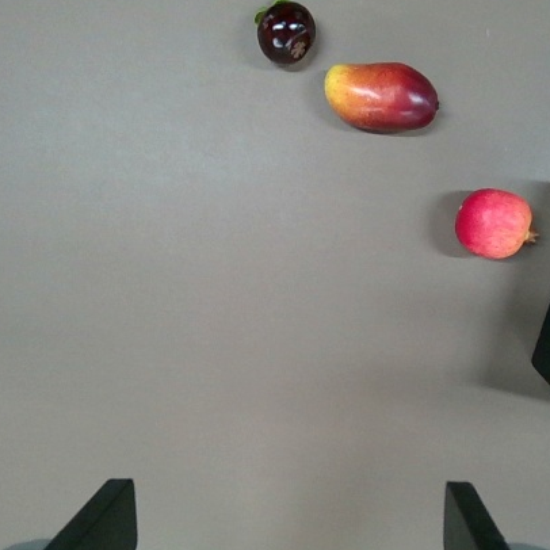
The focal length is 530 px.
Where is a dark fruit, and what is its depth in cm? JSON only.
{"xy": [286, 26], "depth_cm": 52.9}
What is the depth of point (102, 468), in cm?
67.5
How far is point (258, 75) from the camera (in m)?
0.585
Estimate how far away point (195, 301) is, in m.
0.633
